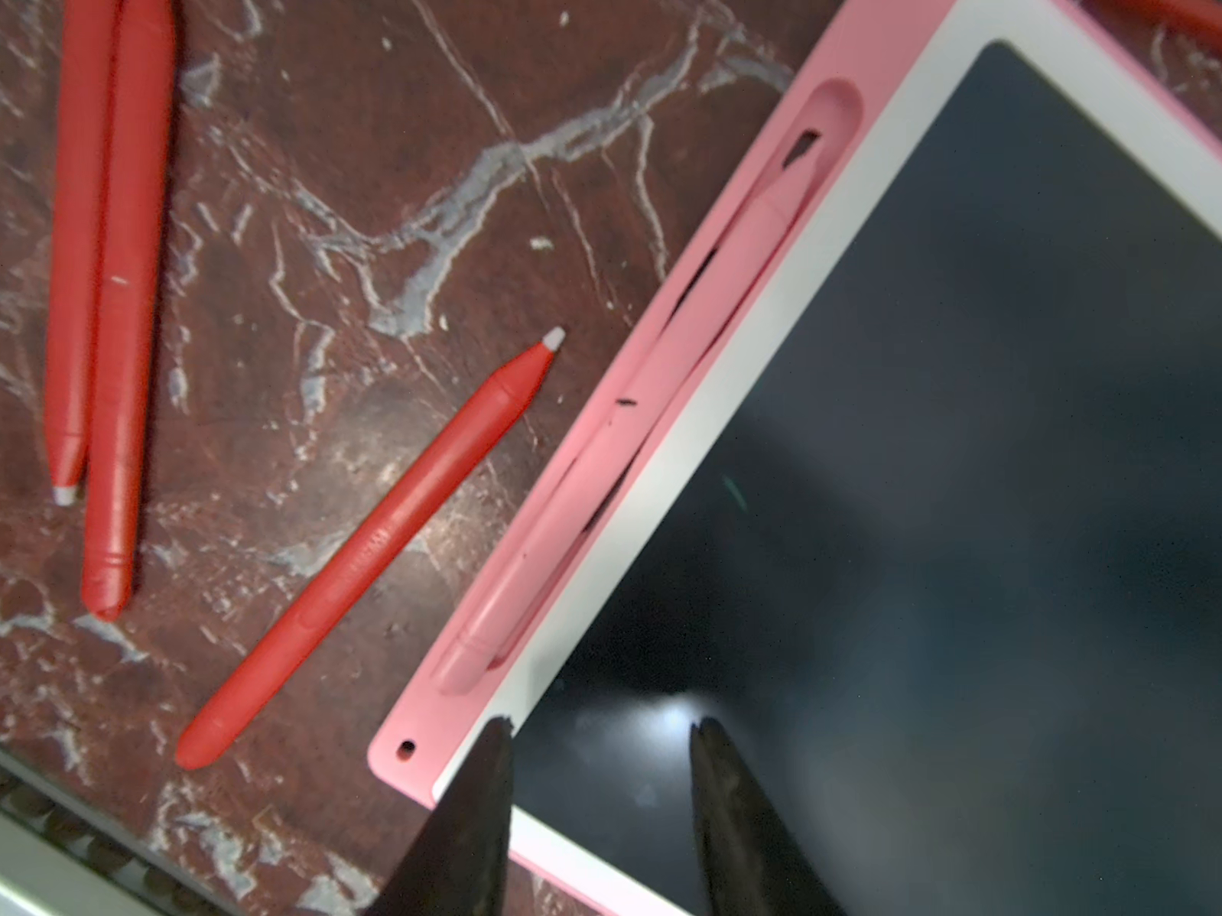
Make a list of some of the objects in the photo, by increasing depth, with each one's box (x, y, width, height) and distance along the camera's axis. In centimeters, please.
1. red stylus pen: [82, 0, 94, 621], 8.9 cm
2. pink stylus pen: [434, 147, 385, 549], 9.4 cm
3. red stylus pen: [44, 0, 74, 506], 9.8 cm
4. red stylus pen: [175, 328, 389, 441], 9.9 cm

